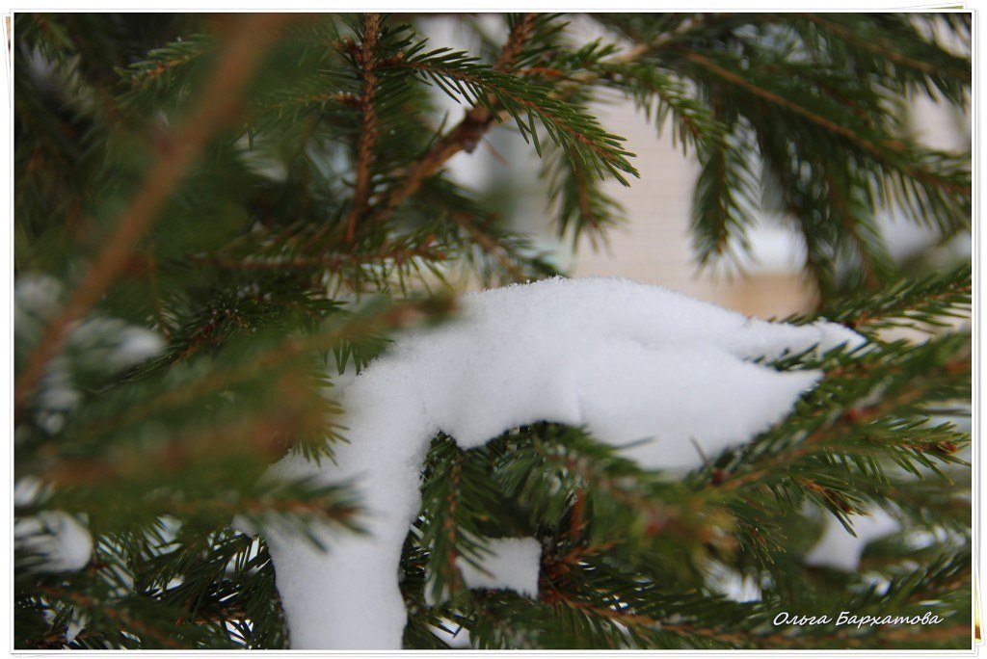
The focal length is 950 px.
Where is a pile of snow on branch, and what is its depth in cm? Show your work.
Pixel: (513, 386)
Edge pixels: (272, 544), (844, 328)
Span in the image = sqrt((844 - 272)**2 + (544 - 328)**2) = 611 px
Actual span ~ 18.5 cm
Distance from the camera = focal length * actual span / span in the image = 950 * 18.5 / 611 = 28.8 cm
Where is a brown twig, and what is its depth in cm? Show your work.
Pixel: (159, 186)
Edge pixels: (13, 413), (275, 13)
Span in the image = sqrt((275 - 13)**2 + (413 - 13)**2) = 478 px
Actual span ~ 11.3 cm
Distance from the camera = focal length * actual span / span in the image = 950 * 11.3 / 478 = 22.5 cm
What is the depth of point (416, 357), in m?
0.309
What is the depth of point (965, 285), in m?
0.321
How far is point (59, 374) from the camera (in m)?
0.238
